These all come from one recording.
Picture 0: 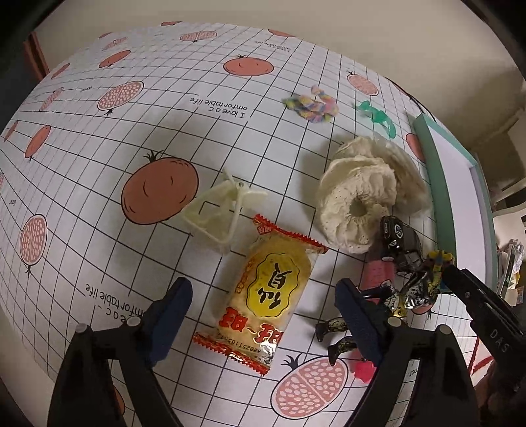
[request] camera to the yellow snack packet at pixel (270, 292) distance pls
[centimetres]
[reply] 11.9
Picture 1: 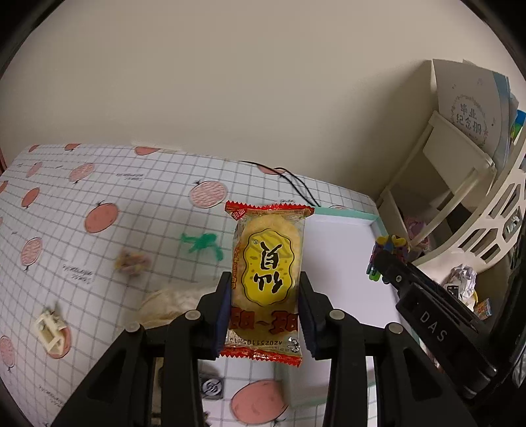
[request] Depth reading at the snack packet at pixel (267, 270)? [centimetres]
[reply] 10.6
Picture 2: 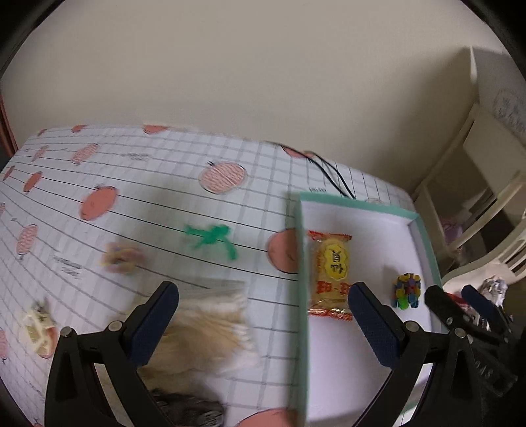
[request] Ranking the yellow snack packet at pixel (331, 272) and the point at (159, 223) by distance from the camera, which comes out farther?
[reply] point at (159, 223)
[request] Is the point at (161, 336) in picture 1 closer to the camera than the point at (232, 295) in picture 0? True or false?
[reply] true
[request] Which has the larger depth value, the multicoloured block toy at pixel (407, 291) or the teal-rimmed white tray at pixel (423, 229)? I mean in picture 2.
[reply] teal-rimmed white tray
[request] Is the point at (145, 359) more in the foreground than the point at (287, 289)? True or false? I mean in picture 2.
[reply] true
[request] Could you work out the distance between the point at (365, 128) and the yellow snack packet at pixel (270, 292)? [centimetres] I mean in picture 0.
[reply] 23.1
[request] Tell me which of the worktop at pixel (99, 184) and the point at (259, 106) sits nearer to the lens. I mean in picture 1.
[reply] worktop at pixel (99, 184)
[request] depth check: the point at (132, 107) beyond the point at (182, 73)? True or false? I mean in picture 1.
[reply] true
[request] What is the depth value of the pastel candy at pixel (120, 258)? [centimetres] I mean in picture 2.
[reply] 19.4
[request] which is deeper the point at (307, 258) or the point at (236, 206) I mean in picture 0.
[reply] point at (236, 206)
